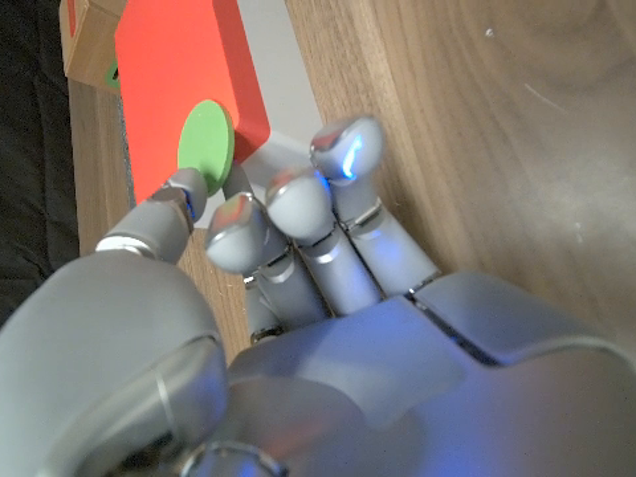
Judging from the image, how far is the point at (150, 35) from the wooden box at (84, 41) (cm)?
16.0 cm
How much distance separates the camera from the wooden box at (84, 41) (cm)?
27.2 cm
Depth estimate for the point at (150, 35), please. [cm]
18.9 cm
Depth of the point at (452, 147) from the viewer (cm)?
15.9 cm
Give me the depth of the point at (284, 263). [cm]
9.6 cm
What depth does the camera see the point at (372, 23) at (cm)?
18.4 cm
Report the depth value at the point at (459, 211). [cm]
15.7 cm
